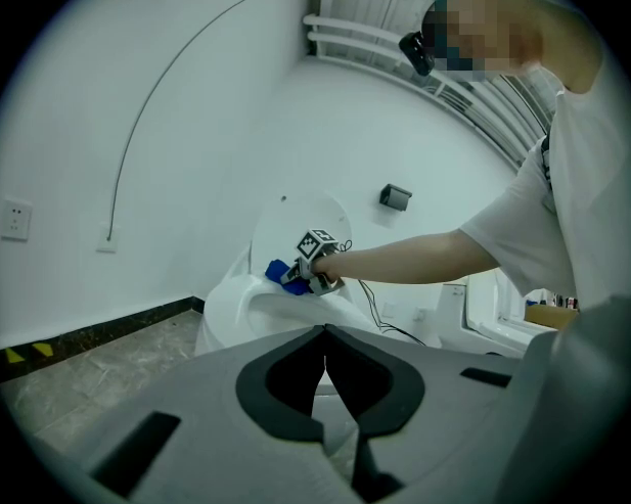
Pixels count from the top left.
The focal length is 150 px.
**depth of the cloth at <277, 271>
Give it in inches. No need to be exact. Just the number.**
18

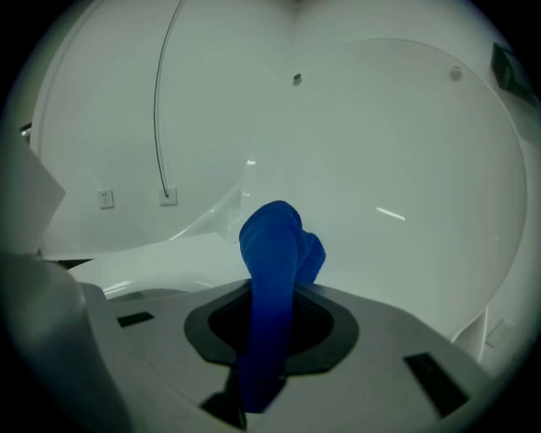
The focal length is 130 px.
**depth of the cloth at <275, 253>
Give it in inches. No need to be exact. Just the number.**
4

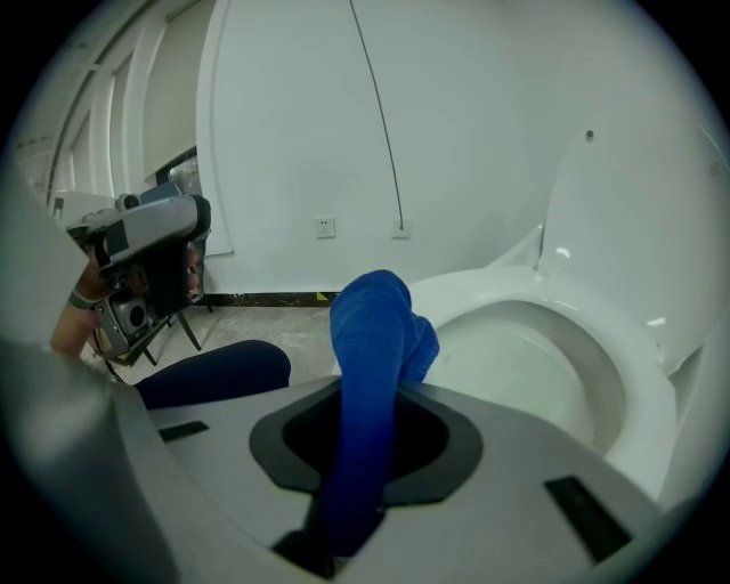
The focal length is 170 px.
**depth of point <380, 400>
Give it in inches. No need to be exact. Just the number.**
3

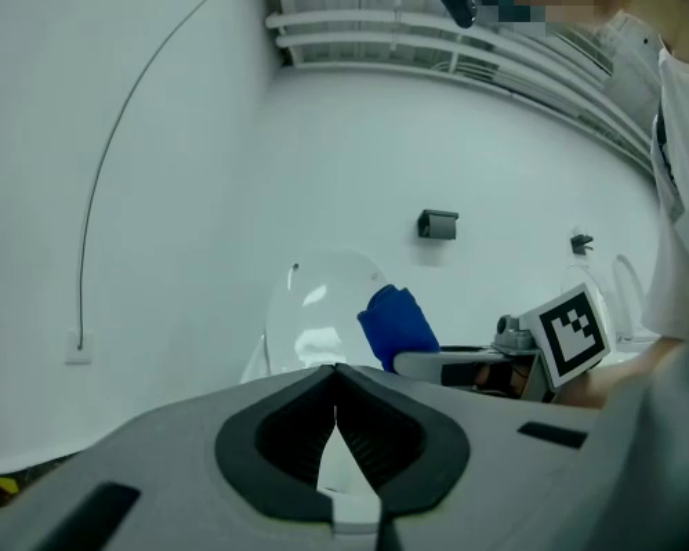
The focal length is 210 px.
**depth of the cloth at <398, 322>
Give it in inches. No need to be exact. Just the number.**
8

